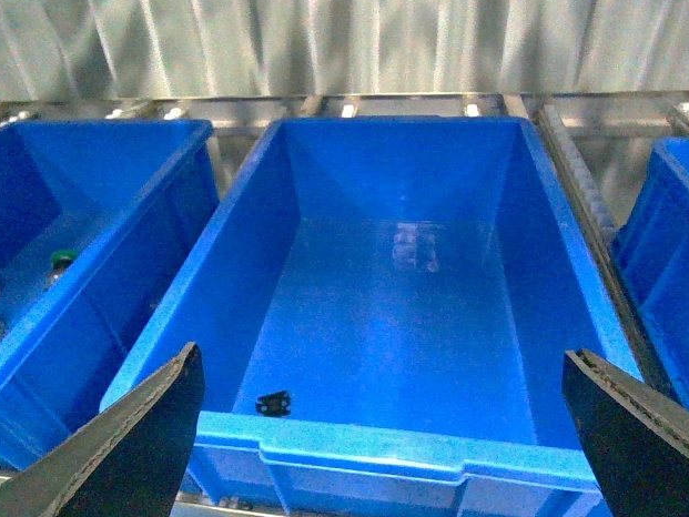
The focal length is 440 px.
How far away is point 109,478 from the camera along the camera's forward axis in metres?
0.068

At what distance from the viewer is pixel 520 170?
589 mm

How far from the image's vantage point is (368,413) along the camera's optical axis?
0.462 metres

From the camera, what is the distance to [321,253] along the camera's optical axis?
67.8 centimetres

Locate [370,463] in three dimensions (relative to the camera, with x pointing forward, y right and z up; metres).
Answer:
(0.247, 0.014, -0.116)

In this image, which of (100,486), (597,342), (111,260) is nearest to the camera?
(100,486)

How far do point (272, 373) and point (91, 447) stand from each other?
1.464 feet

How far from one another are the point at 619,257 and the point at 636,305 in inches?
3.16

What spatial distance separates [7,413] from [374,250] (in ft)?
1.562

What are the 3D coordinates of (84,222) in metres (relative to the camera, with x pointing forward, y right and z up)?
(0.788, -0.466, 0.065)

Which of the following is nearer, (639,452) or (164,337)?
(639,452)

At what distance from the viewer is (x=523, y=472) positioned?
0.239 meters

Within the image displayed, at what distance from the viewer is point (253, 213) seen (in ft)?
1.798

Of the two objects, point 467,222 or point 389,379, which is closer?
point 389,379

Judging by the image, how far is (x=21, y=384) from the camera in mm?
342

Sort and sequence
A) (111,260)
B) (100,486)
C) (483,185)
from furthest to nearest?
1. (483,185)
2. (111,260)
3. (100,486)

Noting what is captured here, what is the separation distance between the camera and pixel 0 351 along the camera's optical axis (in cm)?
33.3

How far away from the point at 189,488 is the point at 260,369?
15.0cm

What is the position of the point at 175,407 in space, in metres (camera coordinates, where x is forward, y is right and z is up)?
(0.086, -0.033, -0.029)

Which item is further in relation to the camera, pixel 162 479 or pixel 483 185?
pixel 483 185

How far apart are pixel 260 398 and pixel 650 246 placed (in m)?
0.482

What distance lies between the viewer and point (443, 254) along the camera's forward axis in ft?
2.165

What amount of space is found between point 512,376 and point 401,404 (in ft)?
0.423
